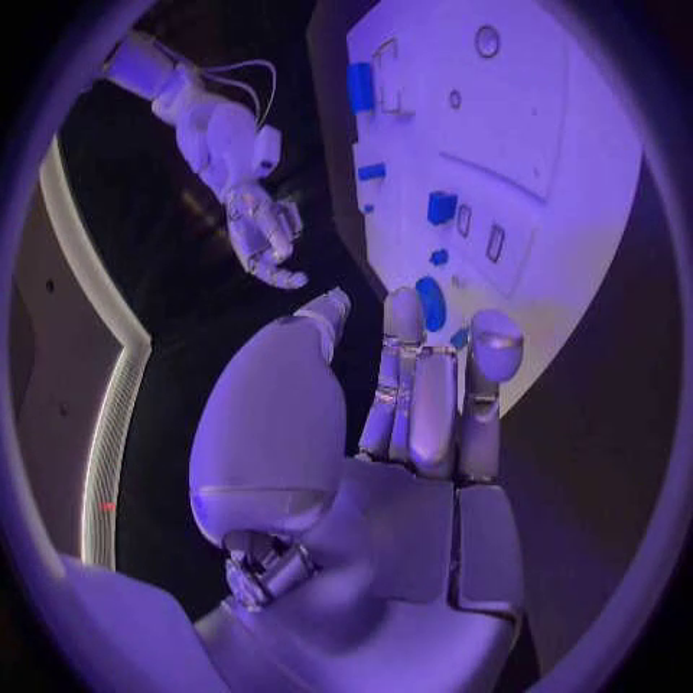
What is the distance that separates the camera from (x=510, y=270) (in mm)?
117

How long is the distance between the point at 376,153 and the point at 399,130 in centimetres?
7.4

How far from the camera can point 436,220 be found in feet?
0.500

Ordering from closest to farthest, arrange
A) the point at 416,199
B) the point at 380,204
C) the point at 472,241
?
the point at 472,241 < the point at 416,199 < the point at 380,204

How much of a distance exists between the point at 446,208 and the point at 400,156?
104 millimetres

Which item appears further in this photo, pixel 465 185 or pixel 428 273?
pixel 428 273

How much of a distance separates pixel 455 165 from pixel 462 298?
11.0cm

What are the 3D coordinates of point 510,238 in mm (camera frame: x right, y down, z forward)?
(118, -64, 108)

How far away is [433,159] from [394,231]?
0.136m

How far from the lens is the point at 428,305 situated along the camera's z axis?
0.771 ft

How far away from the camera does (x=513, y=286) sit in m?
0.120

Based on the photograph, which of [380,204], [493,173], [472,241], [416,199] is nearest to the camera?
[493,173]

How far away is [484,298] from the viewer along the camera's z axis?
0.159 metres

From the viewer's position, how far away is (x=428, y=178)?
169mm

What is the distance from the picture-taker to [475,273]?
0.161m

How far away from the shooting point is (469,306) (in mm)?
183

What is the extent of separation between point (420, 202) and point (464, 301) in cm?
10.4

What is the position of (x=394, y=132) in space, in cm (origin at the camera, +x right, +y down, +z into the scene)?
(5.6, -21.5, 18.6)

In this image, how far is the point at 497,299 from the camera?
0.144 metres

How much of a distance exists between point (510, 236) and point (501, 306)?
0.052m

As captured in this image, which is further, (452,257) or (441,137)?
(452,257)

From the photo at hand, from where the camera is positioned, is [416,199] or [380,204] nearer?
[416,199]

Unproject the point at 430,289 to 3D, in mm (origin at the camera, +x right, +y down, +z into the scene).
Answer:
(101, -57, 230)
